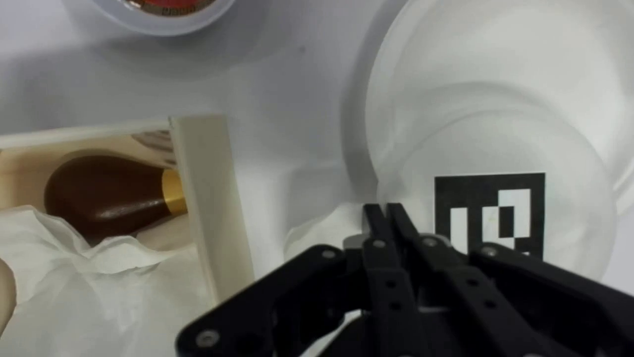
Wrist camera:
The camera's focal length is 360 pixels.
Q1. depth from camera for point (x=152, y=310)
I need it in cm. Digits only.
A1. 17.5

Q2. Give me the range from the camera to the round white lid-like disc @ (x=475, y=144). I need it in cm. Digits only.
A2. 18.1

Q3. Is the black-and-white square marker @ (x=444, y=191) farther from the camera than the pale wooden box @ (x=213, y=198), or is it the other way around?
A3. black-and-white square marker

